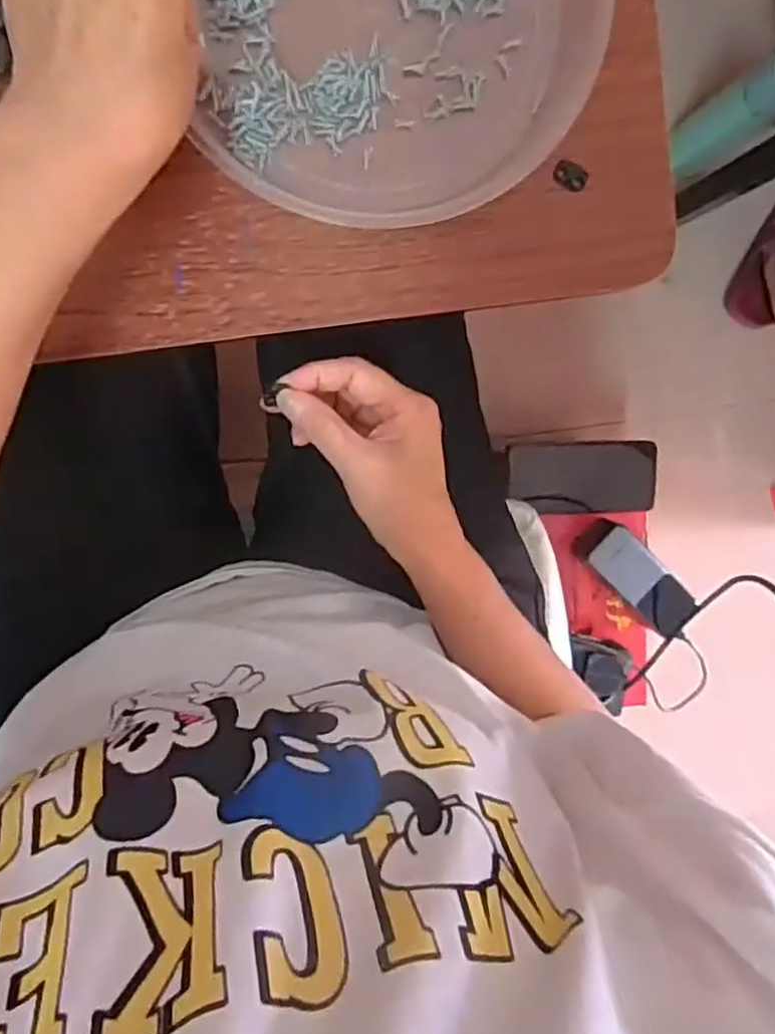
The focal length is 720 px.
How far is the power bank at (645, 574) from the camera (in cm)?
75.3
